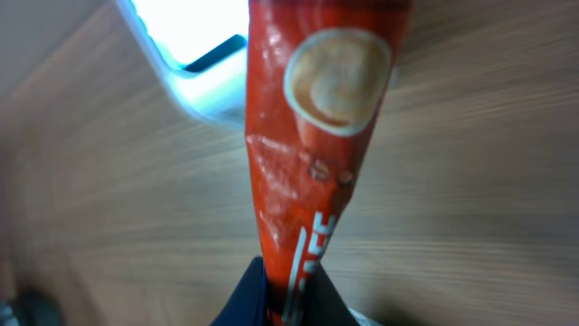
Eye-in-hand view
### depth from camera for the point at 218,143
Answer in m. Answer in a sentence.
The range from the camera to the point at 218,143 is 0.217 meters.

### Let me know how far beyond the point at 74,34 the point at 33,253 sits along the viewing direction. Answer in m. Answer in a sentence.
The difference in camera distance, the point at 33,253 minus the point at 74,34, is 0.153 meters.

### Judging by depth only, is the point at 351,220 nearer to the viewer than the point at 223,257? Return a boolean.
True

